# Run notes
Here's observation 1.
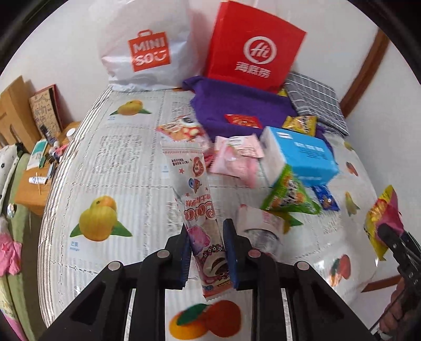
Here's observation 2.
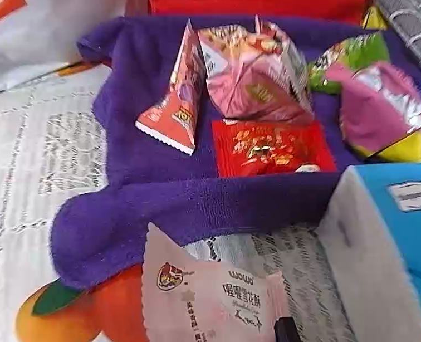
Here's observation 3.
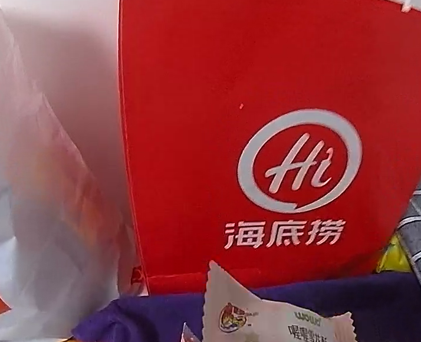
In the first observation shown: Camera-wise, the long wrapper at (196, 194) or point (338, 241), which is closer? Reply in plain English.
Going with the long wrapper at (196, 194).
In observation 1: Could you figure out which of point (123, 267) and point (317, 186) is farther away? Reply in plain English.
Point (317, 186).
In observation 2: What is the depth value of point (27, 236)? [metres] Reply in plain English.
Somewhere near 0.174 m.
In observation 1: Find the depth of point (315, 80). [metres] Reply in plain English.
The camera is 0.448 m from point (315, 80).
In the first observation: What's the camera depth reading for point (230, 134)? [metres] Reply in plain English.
Its depth is about 0.268 m.
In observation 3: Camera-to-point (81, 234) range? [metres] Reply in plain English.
Point (81, 234) sits about 0.256 m away.
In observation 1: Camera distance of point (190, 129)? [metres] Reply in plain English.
About 0.204 m from the camera.
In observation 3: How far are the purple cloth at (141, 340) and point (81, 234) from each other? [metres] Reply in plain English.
Approximately 0.094 m.
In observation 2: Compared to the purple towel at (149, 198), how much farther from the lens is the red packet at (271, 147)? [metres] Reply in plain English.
About 0.043 m further away.
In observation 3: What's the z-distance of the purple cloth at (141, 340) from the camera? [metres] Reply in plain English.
About 0.257 m from the camera.
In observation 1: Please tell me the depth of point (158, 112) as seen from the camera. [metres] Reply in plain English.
Roughly 0.301 m from the viewpoint.
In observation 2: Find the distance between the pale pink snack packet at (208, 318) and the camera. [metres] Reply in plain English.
0.085 m, roughly.
